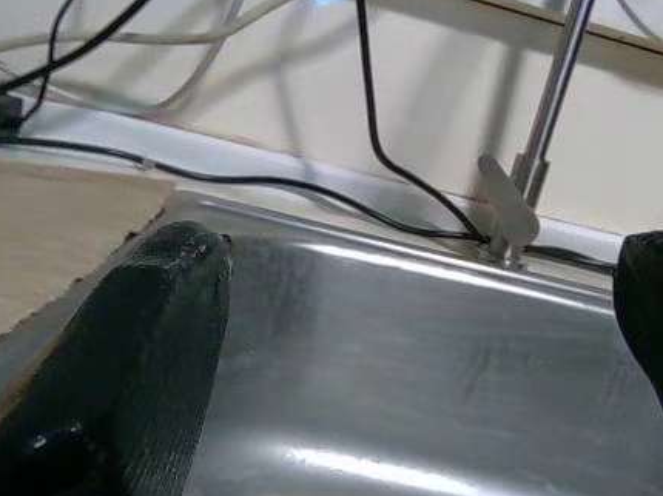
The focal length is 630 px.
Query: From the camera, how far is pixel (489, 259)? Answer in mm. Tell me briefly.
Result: 482 millimeters from the camera.
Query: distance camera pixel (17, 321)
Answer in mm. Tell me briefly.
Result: Around 218 millimeters.
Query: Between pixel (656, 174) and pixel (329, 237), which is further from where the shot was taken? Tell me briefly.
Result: The farther one is pixel (656, 174).
